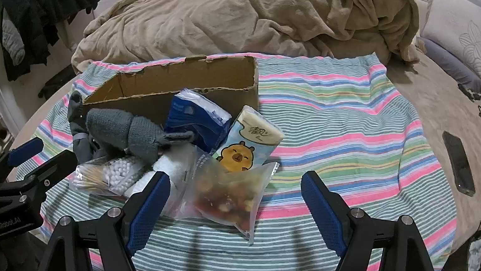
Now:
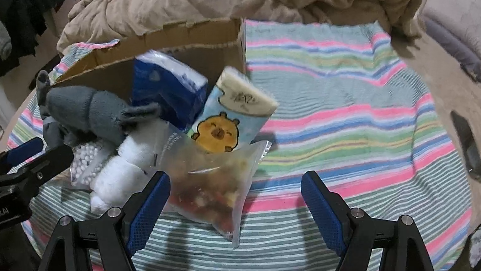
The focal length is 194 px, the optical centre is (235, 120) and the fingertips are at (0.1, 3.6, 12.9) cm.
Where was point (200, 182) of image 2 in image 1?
[226, 192]
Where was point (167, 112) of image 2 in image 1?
[197, 139]
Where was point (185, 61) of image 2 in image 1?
[213, 100]
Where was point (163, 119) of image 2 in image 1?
[192, 143]
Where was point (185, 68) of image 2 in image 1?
[215, 106]
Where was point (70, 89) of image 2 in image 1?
[109, 112]
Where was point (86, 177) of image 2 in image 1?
[119, 186]
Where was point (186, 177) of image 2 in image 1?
[212, 189]
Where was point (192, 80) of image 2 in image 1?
[220, 116]
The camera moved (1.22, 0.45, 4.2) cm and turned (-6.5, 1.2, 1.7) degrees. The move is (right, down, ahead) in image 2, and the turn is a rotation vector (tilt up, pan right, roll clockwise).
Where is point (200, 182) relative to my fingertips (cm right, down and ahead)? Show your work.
In image 1: (226, 192)
Lens distortion: small
Corrected for the turn = (226, 192) rotated by (6.5, -1.2, -1.7) degrees = (224, 168)
Parallax in x = 224 - 200 = 24 px
Pixels from centre = 224 - 235 = -11 px
Depth = (focal length * move right - pixels from centre * move ahead) / parallax = (194 * 1.22 - (-11) * 4.2) / 24 = (236.68 - (-46.2)) / 24 = 282.88 / 24 = 11.8 cm
Right of the camera: about -2.2 cm
Down from the camera: about 4.0 cm
From the fingertips = (right, down, depth) - fingertips = (-2.2, 4.0, 11.8) - (0.1, 3.6, 12.9) = (-2.3, 0.4, -1.1) cm
Between the fingers? maybe
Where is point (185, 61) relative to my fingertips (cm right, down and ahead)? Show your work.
In image 1: (213, 100)
Lens distortion: too large to triangulate
Estimated depth: about 14.0 cm
Right of the camera: about -3.9 cm
Down from the camera: about -4.5 cm
From the fingertips = (right, down, depth) - fingertips = (-3.9, -4.5, 14.0) - (0.1, 3.6, 12.9) = (-4.0, -8.1, 1.1) cm
Between the fingers? no
